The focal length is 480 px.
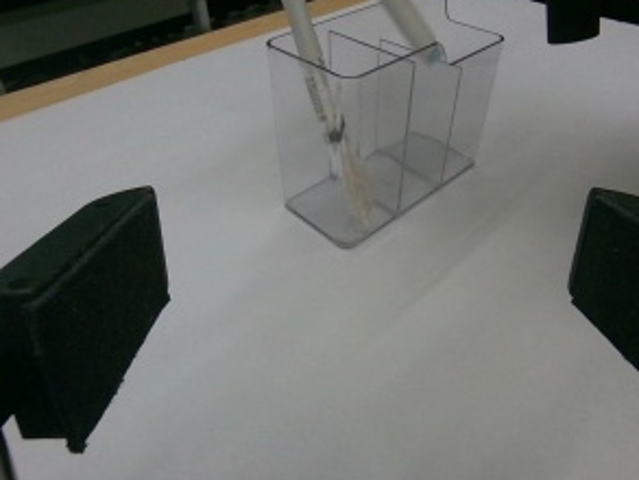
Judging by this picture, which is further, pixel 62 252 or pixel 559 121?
pixel 559 121

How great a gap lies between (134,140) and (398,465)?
0.296 m

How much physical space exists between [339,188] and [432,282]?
70 millimetres

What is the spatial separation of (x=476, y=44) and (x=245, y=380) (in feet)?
0.750

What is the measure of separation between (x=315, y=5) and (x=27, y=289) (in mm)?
654

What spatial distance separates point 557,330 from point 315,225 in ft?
0.456

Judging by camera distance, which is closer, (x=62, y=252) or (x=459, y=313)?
(x=62, y=252)

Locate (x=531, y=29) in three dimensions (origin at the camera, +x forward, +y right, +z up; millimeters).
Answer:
(503, 231, 229)

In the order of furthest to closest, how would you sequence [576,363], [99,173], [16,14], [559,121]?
1. [16,14]
2. [559,121]
3. [99,173]
4. [576,363]

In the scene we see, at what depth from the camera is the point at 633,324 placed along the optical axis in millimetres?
74

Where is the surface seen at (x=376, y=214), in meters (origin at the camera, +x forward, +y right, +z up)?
(0.267, 0.032, 0.014)

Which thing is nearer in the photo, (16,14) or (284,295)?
(284,295)

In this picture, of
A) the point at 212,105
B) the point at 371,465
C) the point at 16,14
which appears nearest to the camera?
the point at 371,465

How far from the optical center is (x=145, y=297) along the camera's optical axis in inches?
3.46

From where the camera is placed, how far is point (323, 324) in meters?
0.231

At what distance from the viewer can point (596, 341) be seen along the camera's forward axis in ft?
0.710

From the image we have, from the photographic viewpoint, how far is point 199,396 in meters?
0.206

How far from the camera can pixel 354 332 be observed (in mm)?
227

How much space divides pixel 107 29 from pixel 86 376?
1.899m

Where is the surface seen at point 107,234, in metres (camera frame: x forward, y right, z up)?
(0.077, -0.034, 0.001)

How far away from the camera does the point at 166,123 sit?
37.9 cm

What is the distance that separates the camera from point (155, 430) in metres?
0.196

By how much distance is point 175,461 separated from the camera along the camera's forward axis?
0.611ft
